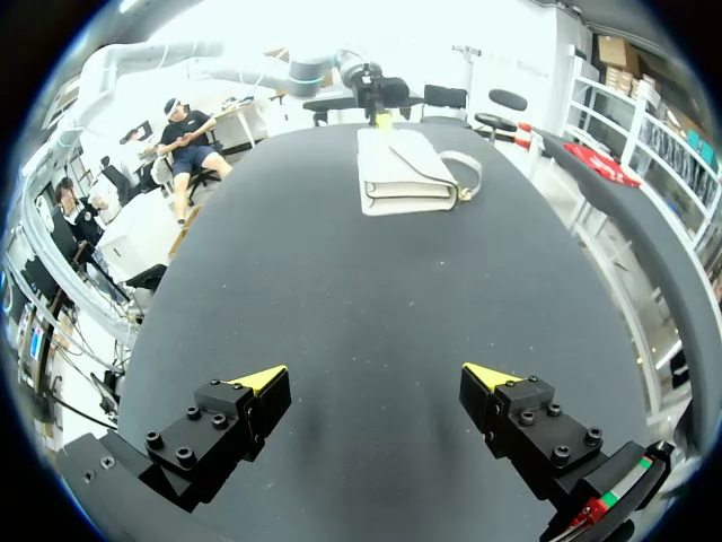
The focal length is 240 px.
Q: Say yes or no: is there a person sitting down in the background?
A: Yes, on the left.
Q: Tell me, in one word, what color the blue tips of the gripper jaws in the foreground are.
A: Yellow
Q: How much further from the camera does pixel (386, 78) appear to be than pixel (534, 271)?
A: Along the depth axis, pixel (386, 78) lies beyond pixel (534, 271) by 117 millimeters.
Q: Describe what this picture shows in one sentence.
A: A fisheye view from a gripper with yellow-tipped jaws shows a dark table with a pale handbag at its far end, a robot arm behind it, and people sitting in a bright workspace to the left.
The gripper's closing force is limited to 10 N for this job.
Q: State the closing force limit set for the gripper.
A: 10 N
